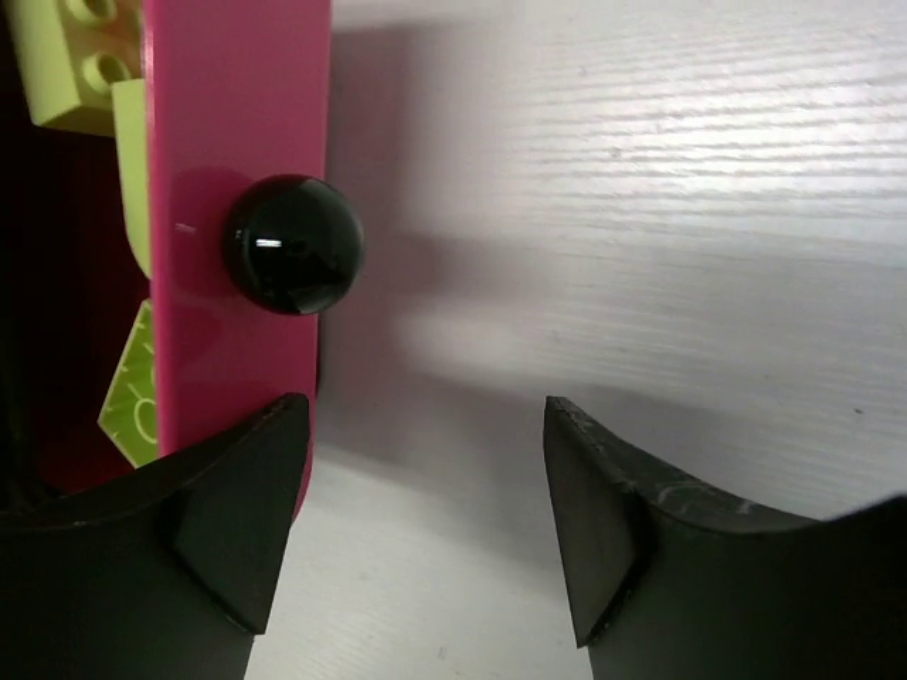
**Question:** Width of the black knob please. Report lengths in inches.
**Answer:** 1.4 inches

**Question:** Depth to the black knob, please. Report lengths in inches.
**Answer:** 5.0 inches

